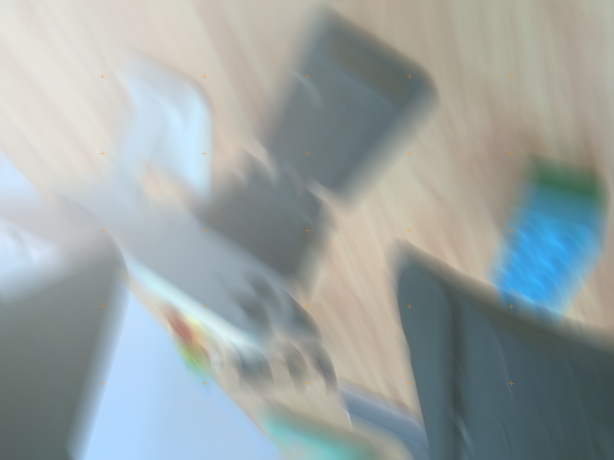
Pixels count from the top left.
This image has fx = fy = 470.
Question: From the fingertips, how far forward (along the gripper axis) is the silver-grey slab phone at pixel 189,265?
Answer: 0.9in

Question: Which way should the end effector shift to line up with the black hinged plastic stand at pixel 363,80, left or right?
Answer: right

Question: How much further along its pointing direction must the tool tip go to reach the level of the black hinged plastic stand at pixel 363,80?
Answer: 4.0in

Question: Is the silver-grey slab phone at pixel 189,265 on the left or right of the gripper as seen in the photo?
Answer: left

